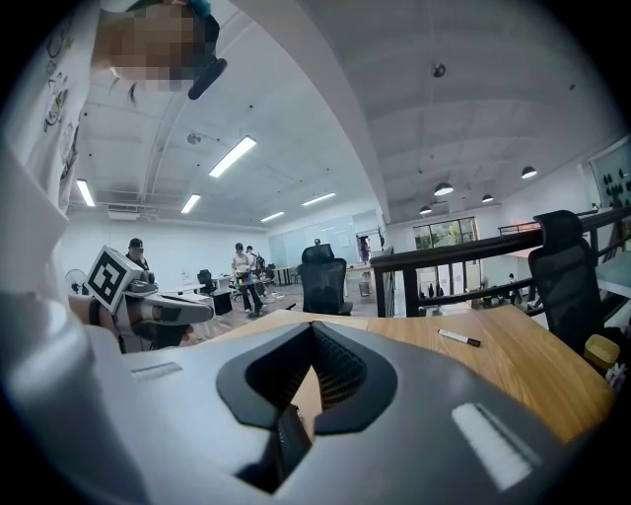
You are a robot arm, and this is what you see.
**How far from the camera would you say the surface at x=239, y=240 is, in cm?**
579.4 cm from the camera.

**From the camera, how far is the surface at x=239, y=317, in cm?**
The camera is 281.9 cm from the surface at x=239, y=317.

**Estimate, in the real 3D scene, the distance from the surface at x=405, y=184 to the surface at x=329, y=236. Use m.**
Estimated: 3.494 m.

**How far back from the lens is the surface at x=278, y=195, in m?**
It's 5.014 m away.

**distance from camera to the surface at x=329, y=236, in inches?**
The surface at x=329, y=236 sits about 211.3 in away.

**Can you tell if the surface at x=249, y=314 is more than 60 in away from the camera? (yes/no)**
Yes.

